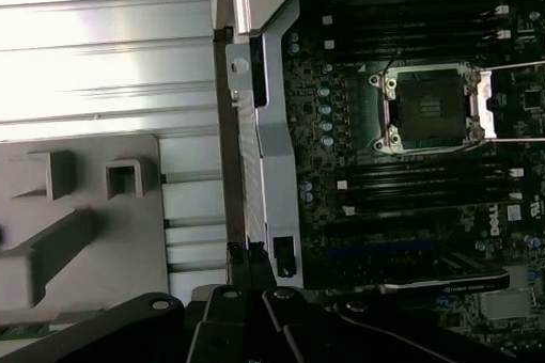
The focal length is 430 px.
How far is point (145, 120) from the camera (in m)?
0.372
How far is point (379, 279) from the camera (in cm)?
29.4
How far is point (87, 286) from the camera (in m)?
0.365
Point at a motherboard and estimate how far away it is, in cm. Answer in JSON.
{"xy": [429, 123], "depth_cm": 35.8}
